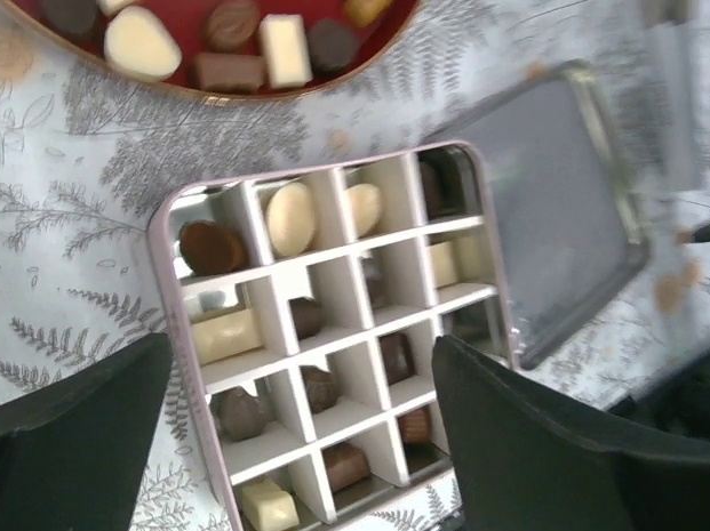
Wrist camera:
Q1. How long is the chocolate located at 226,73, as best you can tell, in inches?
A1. 1.4

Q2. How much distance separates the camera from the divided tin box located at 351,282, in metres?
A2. 0.255

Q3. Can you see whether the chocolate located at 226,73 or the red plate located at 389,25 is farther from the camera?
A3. red plate

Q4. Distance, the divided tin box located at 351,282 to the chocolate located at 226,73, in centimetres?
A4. 12.4

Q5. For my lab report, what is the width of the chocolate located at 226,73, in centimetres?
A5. 1.9

